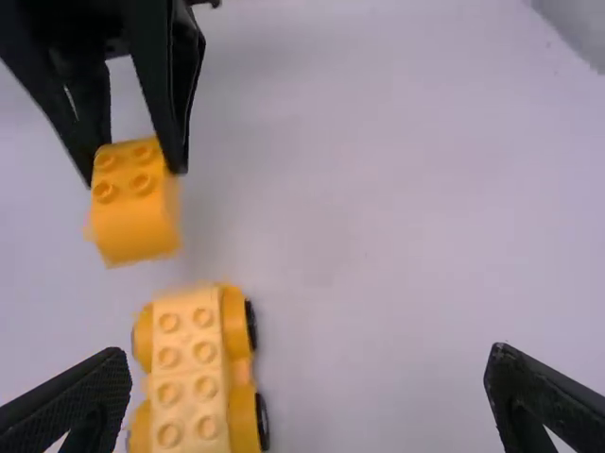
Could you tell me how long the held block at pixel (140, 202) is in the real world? 5.4 cm
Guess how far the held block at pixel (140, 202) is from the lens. 15.2 cm
